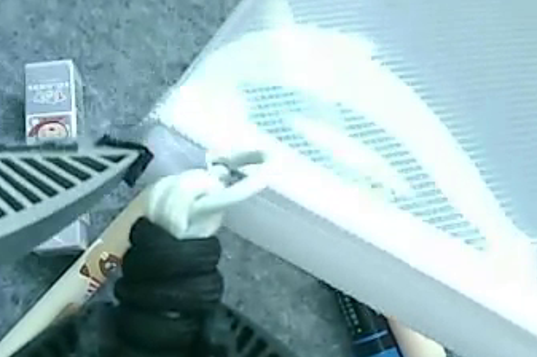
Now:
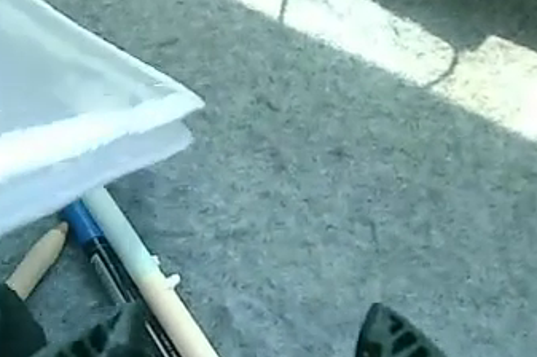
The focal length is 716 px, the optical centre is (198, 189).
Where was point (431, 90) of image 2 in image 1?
out of view
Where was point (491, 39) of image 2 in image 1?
out of view
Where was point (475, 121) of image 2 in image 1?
out of view
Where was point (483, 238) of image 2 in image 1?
out of view
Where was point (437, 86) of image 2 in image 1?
out of view
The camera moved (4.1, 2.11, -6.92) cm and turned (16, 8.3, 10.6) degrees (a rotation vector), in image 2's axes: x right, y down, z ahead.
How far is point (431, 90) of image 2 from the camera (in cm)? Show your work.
In image 1: out of view, so can't triangulate
Estimated depth ≈ 36.3 cm
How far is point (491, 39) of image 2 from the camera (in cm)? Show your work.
In image 1: out of view, so can't triangulate
Estimated depth ≈ 38.4 cm
